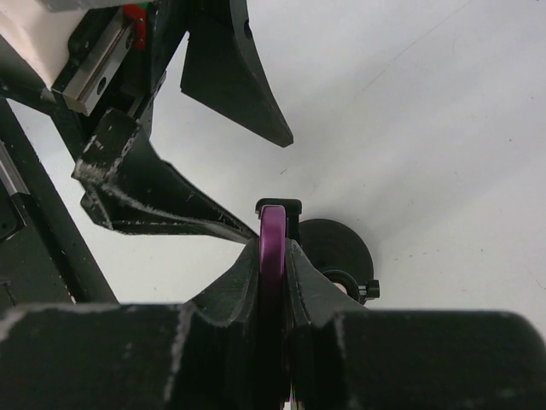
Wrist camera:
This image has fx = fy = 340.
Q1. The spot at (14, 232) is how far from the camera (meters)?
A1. About 0.383 meters.

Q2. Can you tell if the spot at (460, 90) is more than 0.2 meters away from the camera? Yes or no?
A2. Yes

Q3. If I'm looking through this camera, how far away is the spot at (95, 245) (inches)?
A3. I'd estimate 15.1 inches.

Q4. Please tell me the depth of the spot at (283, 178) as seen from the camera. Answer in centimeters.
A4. It's about 37.8 centimeters away.

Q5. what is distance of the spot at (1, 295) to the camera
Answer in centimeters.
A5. About 37.5 centimeters from the camera.

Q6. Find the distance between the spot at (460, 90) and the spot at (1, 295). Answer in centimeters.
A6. roughly 57.1 centimeters

